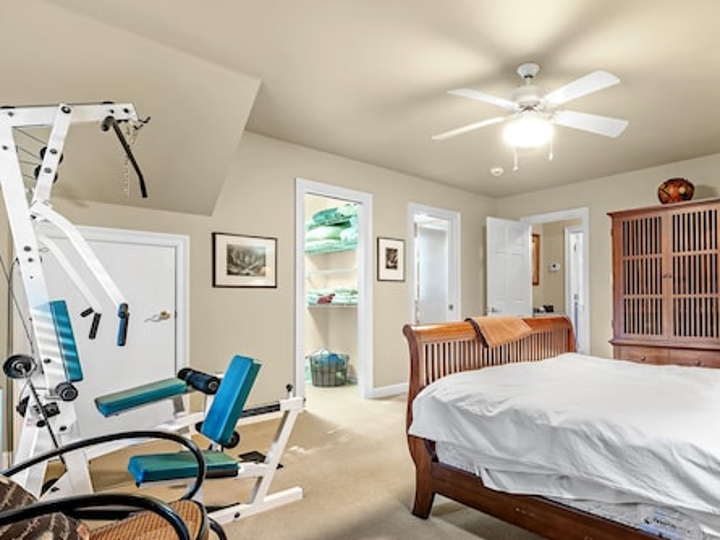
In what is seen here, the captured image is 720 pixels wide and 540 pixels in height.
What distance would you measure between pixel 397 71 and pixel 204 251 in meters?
2.28

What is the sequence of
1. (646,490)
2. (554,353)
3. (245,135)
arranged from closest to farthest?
(646,490) < (554,353) < (245,135)

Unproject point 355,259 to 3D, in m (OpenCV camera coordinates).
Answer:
(-0.04, -0.14, 6.42)

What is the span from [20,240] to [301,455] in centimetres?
221

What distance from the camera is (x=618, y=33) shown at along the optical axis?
2550 mm

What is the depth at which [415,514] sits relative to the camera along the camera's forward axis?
8.35 feet

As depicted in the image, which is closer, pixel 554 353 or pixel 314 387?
pixel 554 353

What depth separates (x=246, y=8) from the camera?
258 cm

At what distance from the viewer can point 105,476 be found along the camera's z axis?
3317 millimetres

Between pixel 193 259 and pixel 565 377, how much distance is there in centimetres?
315

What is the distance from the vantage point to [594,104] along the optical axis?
3.52m

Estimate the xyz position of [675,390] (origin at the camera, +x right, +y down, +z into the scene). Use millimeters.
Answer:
(1476, 564, 2126)

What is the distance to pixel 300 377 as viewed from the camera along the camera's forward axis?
15.8 ft

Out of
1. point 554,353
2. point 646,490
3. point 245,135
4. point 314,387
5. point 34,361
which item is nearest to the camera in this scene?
point 646,490

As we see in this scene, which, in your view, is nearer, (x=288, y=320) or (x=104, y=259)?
(x=104, y=259)

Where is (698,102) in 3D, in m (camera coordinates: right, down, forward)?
(2.58, -1.28, 3.42)

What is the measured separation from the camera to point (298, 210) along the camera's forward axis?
489 cm

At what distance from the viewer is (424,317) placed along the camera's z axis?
20.9 ft

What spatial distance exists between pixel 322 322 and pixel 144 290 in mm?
3091

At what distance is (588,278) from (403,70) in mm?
3900

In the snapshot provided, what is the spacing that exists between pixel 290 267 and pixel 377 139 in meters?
1.50

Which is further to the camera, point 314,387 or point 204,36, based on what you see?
point 314,387

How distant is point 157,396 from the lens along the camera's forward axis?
9.86 ft
